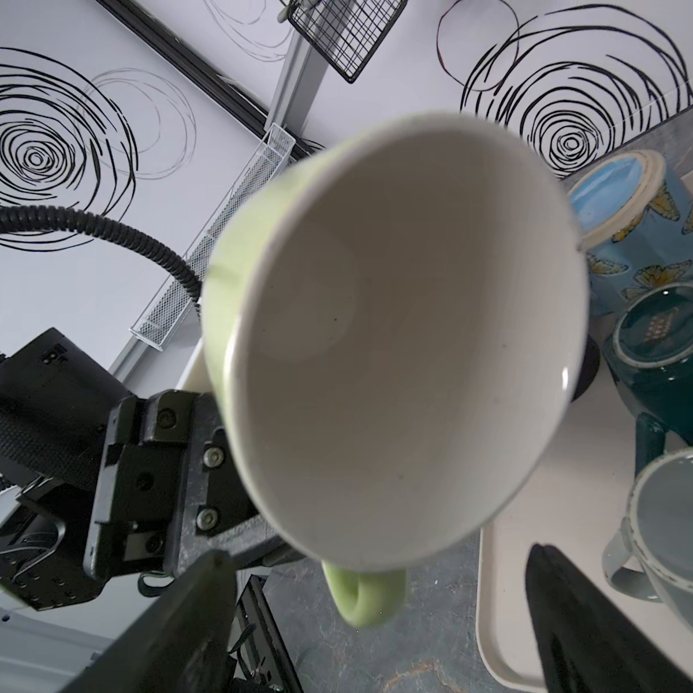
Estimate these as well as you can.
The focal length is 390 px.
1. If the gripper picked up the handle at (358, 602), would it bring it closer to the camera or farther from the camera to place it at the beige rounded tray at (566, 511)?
Farther.
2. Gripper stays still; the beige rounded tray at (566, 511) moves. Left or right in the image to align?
Left.
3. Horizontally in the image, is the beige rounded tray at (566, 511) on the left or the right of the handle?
Right.
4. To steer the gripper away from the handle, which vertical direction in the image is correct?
Up.
